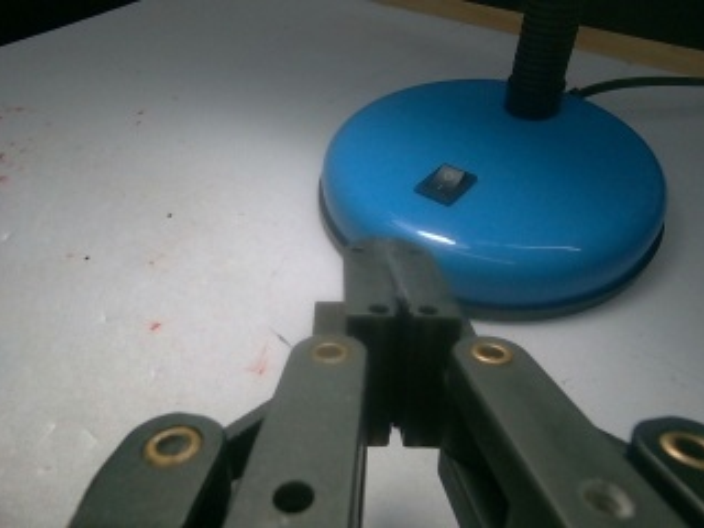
Prompt: From where this photo was taken, how far away is point (49, 412)?
Response: ~14.9 cm

Prompt: Is point (401, 408) in front of point (423, 155), as seen from the camera?
Response: yes

Prompt: what is distance of point (482, 236) to the camera
Response: ~16.3 cm

Prompt: Q: distance between point (31, 139) and point (401, 408)?
Response: ~28.6 cm

Prompt: Which is the closer of the two, point (168, 342) or point (489, 75)?
Response: point (168, 342)

Prompt: Tell me the distance from the viewpoint to point (31, 139).
Response: ~26.7 cm

Prompt: What's the straight distance from point (49, 412) over to point (423, 155)?
Response: ~16.2 cm

